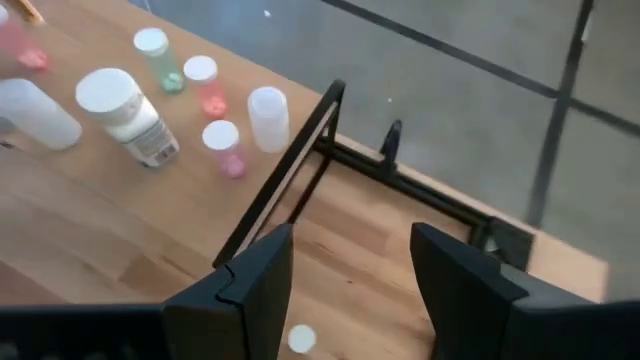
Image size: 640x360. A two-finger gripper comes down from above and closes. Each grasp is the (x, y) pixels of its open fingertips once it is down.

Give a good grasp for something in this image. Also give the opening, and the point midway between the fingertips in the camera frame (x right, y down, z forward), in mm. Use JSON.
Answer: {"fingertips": [[136, 73], [187, 55]], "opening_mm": 48, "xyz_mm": [-155, -110, 302]}

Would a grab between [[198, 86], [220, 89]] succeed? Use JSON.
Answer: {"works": false, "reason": "too_narrow"}

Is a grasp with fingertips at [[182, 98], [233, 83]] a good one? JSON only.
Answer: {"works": true}

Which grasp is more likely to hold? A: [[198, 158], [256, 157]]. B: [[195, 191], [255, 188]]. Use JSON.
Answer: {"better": "A", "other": "misses"}

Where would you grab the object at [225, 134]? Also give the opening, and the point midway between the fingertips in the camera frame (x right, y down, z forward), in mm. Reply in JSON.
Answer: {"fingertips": [[200, 163], [255, 143]], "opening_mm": 48, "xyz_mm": [-83, -23, 271]}

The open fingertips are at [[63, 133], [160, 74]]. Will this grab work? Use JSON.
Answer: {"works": true}

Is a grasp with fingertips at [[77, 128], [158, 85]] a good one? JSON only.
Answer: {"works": true}

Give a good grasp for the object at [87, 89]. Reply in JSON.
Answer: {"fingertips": [[90, 139], [162, 96]]}

